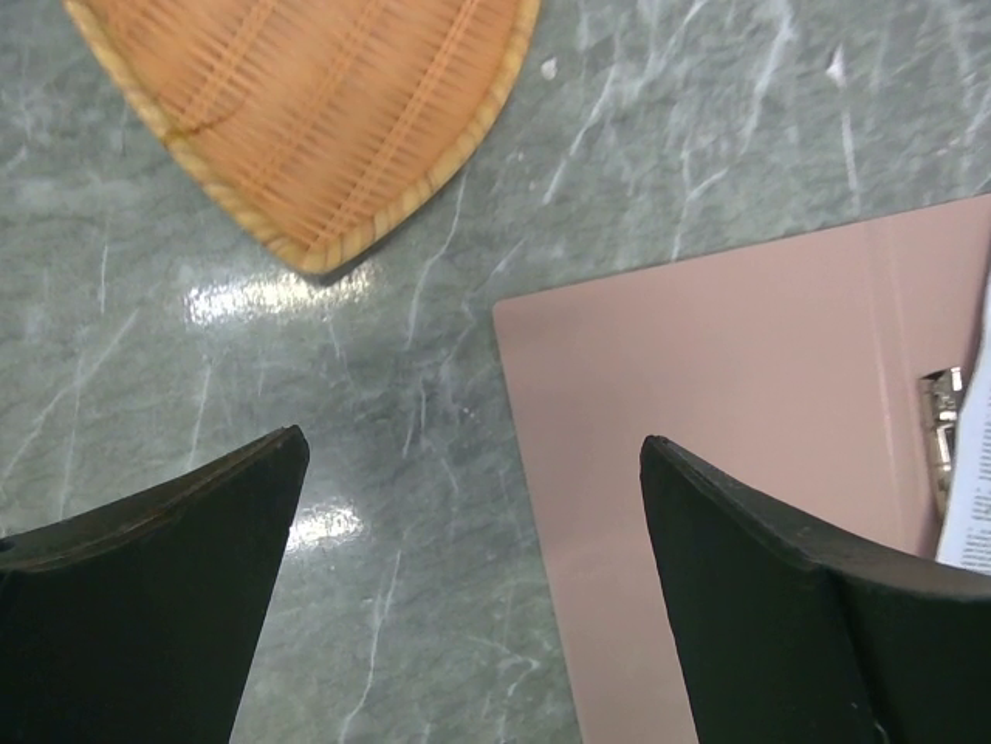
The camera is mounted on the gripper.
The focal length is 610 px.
> Could you work out how far sideways the hand needs to shift to line up with the folder? [centimeters]
17.1cm right.
> left/right distance from the fingertips to the small metal clip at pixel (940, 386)
[centimeters]
29.1cm right.
> what's the forward distance to the small metal clip from the fingertips along the gripper's pointing direction
[centimeters]
16.2cm.
> How far does the arm still need to advance before the fingertips are even with the folder? [centimeters]
15.6cm.
